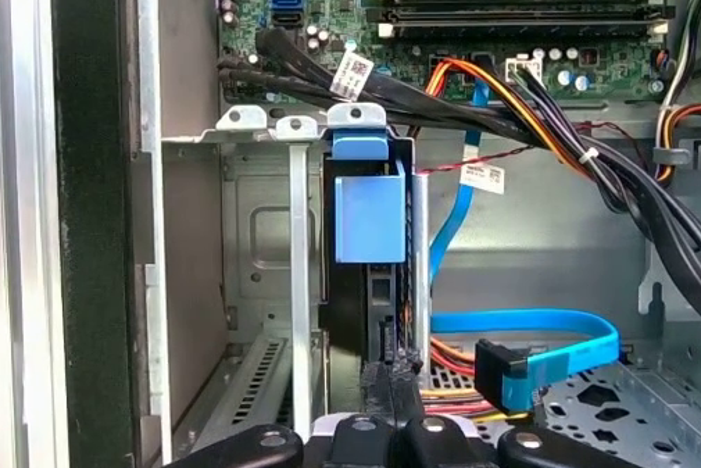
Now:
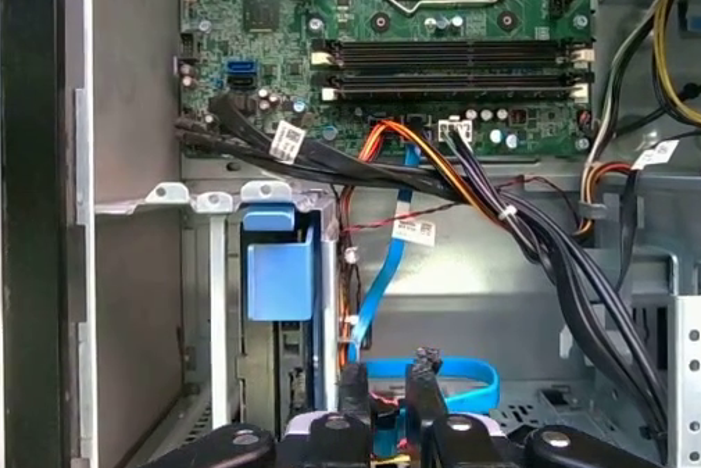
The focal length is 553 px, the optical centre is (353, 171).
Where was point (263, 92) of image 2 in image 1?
[311, 29]
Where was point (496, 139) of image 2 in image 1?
[564, 81]
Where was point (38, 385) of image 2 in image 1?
[102, 334]
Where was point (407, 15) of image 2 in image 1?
out of view
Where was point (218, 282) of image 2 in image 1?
[300, 220]
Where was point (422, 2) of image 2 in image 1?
out of view
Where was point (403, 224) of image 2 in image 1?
[471, 169]
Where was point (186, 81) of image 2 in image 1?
[228, 17]
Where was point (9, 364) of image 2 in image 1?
[68, 311]
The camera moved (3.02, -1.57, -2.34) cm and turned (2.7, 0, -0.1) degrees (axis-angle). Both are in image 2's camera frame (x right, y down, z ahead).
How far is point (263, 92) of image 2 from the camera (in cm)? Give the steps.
Match in image 1: (311, 29)
Lens distortion: small
Corrected for the turn = (311, 29) rotated by (-2.7, 0, 0.1) degrees = (312, 56)
Shift in x = 312 - 263 = 49 px
Pixels from centre = 312 - 353 = -41 px
Depth = (focal length * move right - pixels from centre * move ahead) / shift = (553 * 3.02 - (-41) * (-2.34)) / 49 = (1670.06 - 95.94) / 49 = 1574.12 / 49 = 32.1 cm
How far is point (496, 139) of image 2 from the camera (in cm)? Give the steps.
Match in image 1: (564, 81)
Lens distortion: small
Corrected for the turn = (564, 81) rotated by (-2.7, 0, 0.1) degrees = (563, 108)
Shift in x = 563 - 496 = 67 px
Pixels from centre = 563 - 353 = 210 px
Depth = (focal length * move right - pixels from centre * move ahead) / shift = (553 * 3.02 - 210 * (-2.34)) / 67 = (1670.06 - (-491.4)) / 67 = 2161.46 / 67 = 32.3 cm
